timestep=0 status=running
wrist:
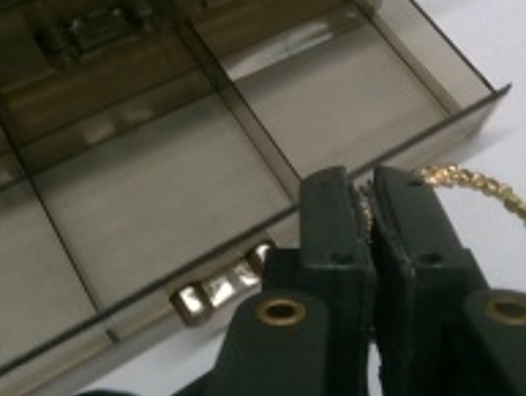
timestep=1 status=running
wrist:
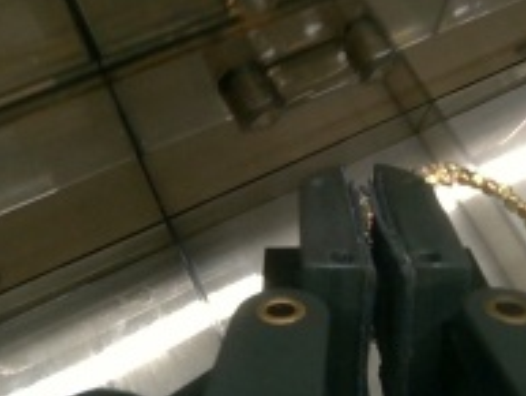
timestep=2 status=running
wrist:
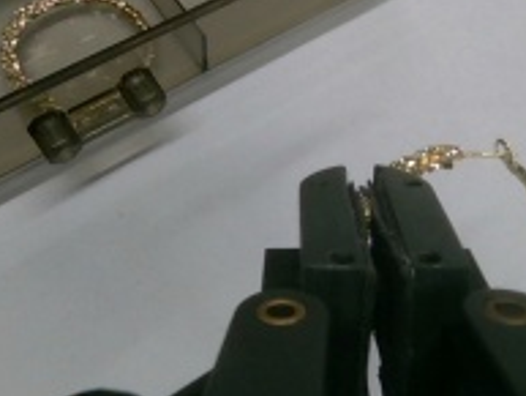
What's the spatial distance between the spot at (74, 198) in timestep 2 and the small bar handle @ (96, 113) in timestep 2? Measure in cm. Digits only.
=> 2.5
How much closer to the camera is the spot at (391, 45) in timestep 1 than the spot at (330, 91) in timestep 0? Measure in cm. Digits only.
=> 11.6
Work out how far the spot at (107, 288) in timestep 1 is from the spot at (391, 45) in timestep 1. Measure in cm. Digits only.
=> 9.2
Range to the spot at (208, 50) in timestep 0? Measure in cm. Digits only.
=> 20.8
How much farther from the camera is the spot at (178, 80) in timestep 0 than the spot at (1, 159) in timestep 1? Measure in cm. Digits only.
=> 11.3
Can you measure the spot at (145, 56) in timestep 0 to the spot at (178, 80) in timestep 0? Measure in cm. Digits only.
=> 1.5
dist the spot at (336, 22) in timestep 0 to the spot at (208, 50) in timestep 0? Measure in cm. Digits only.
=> 6.4
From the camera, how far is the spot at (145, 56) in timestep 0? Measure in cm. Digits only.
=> 21.7
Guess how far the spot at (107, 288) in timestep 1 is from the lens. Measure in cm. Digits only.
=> 15.3
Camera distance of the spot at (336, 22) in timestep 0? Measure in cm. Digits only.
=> 24.3
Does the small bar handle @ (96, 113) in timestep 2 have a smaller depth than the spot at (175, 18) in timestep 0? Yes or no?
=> Yes.
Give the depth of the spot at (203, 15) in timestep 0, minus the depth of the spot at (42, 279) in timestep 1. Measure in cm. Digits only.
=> 8.6
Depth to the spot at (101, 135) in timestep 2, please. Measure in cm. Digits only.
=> 17.3
